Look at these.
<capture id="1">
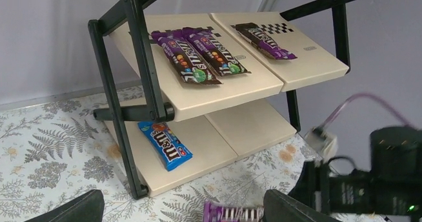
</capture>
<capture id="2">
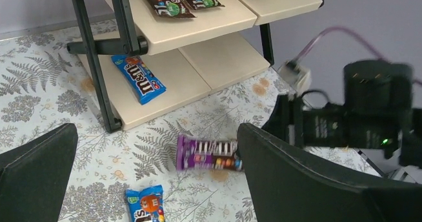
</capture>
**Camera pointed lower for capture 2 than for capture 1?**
Yes.

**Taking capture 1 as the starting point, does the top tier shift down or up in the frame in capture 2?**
Up.

